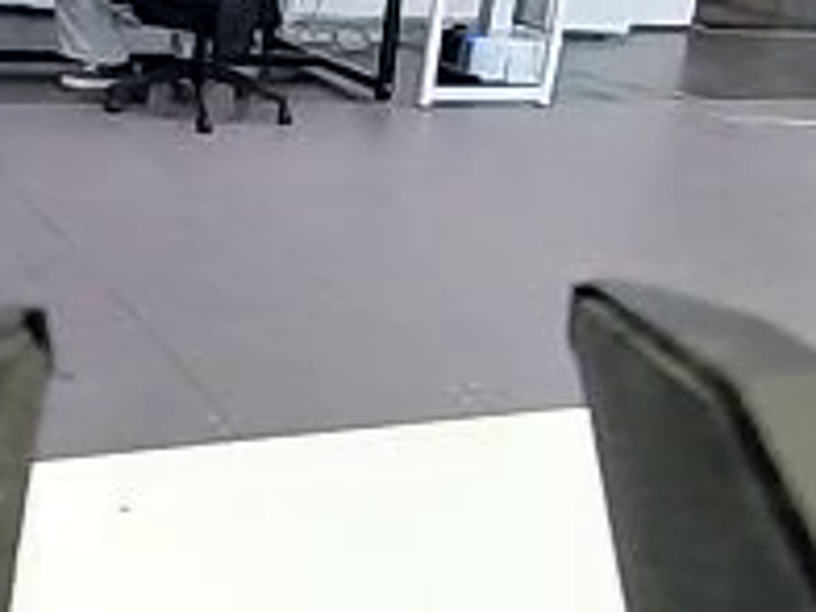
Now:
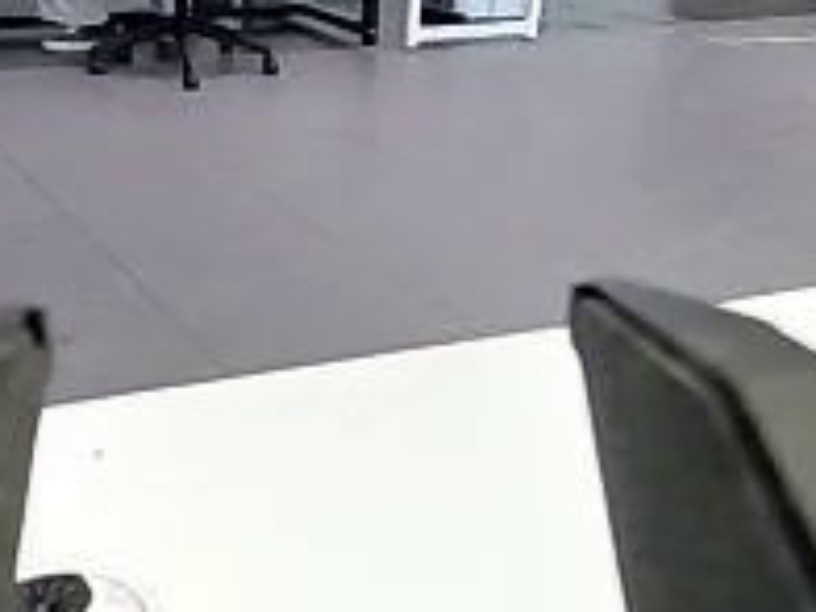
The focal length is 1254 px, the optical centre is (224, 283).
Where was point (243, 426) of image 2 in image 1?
[269, 491]
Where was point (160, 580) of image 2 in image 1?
out of view
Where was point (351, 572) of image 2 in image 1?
out of view
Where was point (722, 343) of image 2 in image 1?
on the gripper
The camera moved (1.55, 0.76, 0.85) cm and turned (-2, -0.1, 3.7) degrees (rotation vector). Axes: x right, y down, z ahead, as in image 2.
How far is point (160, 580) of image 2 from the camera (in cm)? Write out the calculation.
Same point in image 1: out of view, so can't triangulate
Depth ≈ 40.0 cm
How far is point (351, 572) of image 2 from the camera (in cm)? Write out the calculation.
Same point in image 1: out of view, so can't triangulate
Depth ≈ 41.2 cm
